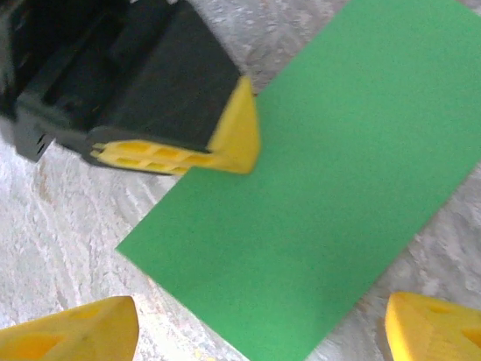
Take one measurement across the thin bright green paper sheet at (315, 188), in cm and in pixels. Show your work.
Real size: about 19.2 cm
Edge pixels: (199, 316), (474, 15)
Size in the image = sqrt((474 - 199)^2 + (316 - 15)^2) = 408 px
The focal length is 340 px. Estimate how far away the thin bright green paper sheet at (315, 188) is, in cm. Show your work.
Distance from the camera = focal length * real size / size in the image = 340 * 19.2 / 408 = 16.0 cm
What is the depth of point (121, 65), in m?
0.110
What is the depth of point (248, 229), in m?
0.152
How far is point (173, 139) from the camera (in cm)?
11.0
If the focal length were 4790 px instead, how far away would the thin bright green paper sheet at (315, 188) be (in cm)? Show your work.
Distance from the camera = focal length * real size / size in the image = 4790 * 19.2 / 408 = 225.4 cm
